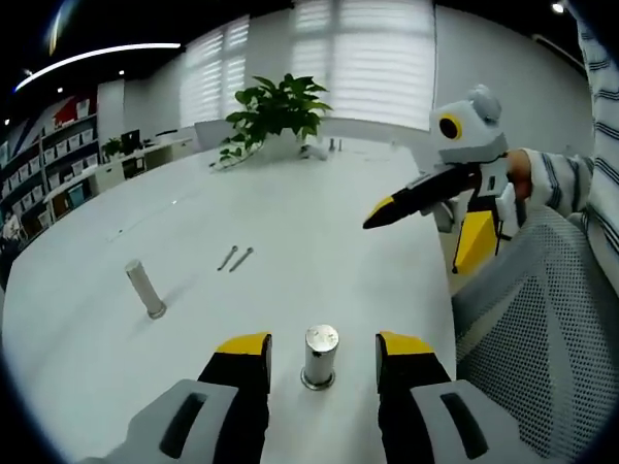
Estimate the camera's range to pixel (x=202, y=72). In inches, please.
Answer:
102.5 inches
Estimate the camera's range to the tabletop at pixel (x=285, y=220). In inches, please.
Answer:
15.0 inches
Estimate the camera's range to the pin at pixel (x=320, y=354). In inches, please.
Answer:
4.3 inches
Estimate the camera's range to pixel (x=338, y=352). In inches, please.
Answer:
6.7 inches
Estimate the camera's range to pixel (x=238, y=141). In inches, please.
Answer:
28.6 inches
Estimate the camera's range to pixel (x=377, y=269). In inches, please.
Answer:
10.6 inches
